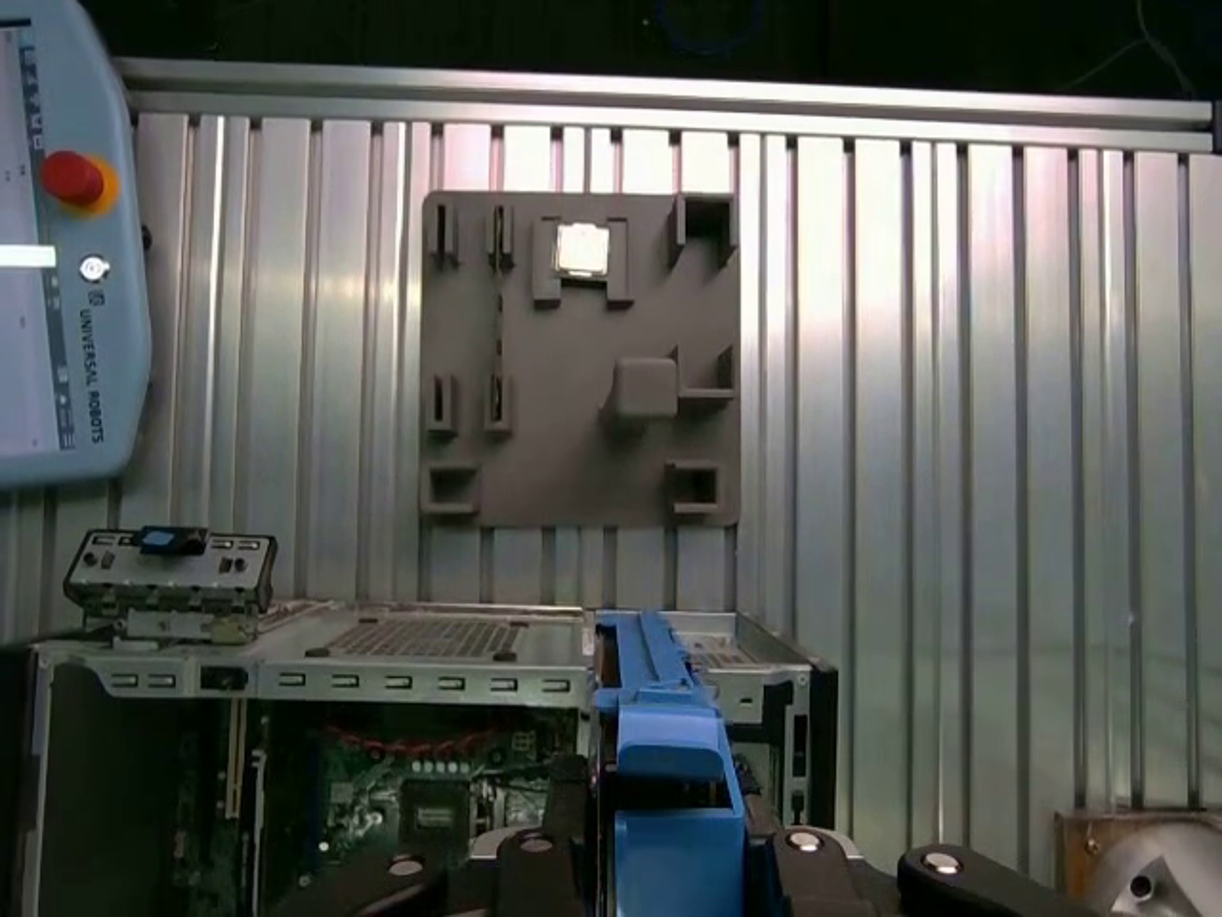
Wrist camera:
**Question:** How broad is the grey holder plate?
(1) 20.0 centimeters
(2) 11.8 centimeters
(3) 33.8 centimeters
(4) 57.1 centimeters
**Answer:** (1)

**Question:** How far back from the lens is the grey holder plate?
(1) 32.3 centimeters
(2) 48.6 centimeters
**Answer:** (2)

